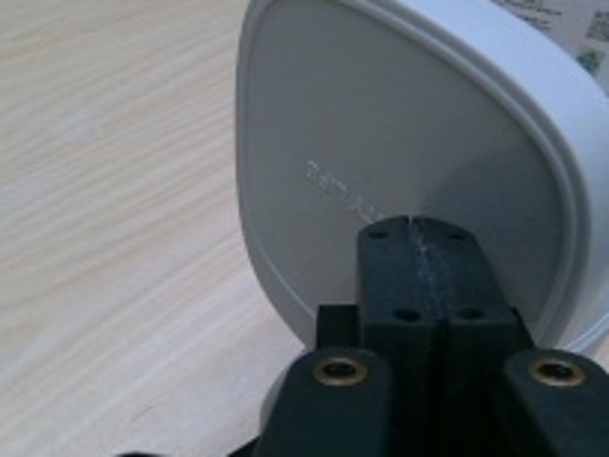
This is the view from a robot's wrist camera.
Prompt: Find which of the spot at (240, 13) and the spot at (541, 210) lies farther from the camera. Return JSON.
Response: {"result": "spot at (240, 13)"}

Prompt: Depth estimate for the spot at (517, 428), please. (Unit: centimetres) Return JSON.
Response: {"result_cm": 6.9}

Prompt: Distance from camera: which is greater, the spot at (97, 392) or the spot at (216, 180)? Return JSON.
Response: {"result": "spot at (216, 180)"}

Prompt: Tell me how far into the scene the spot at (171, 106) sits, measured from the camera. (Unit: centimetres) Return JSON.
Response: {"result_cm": 36.6}

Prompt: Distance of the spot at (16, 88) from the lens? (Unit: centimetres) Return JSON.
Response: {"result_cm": 37.0}

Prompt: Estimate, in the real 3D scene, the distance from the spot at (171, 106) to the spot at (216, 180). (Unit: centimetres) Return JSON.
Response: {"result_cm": 6.4}

